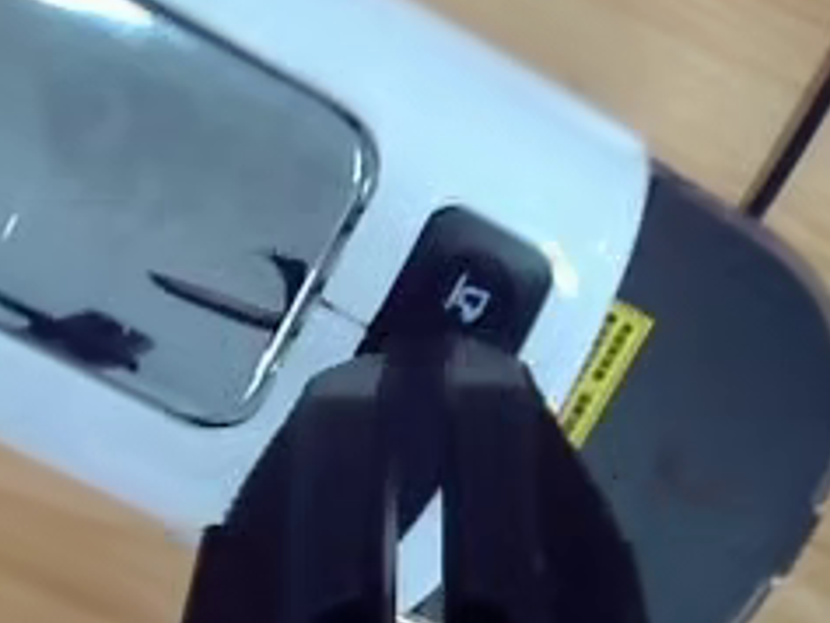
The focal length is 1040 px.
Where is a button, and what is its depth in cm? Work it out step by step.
Position in the image: (471, 278)
Edge pixels: (399, 272), (525, 342)
Apparent span = √((525 − 399)² + (342 − 272)²) = 144 px
Actual span ≈ 2.0 cm
Depth = focal length × actual span ÷ apparent span = 1040 × 2.0 ÷ 144 = 14.4 cm
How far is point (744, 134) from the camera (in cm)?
36.6
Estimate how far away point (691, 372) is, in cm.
20.6
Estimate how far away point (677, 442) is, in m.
0.208
